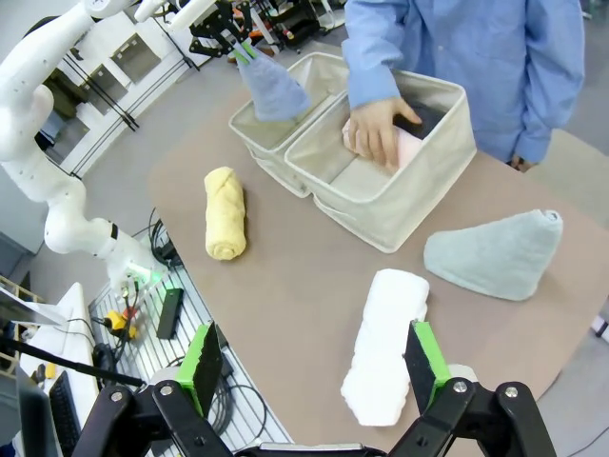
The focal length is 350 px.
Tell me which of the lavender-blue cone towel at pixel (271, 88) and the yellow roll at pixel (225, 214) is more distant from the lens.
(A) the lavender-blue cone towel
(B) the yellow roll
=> B
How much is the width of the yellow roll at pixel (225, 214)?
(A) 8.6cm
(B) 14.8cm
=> A
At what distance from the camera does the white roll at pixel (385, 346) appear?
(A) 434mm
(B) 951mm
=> A
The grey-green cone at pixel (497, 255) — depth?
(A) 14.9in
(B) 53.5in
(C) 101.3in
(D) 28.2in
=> A
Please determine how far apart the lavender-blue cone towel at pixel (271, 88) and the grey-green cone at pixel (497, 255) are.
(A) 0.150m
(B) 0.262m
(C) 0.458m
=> C
